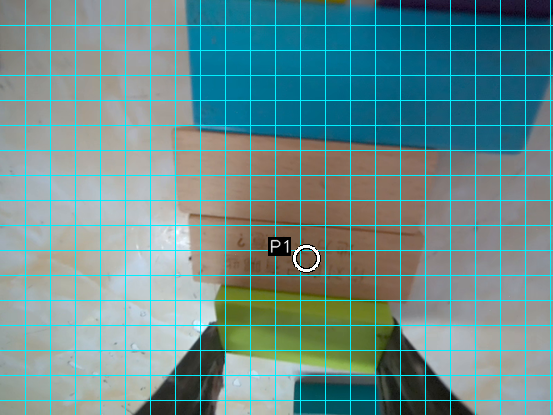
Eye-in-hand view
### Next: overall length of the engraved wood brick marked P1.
7.4 cm

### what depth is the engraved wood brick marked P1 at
7.5 cm

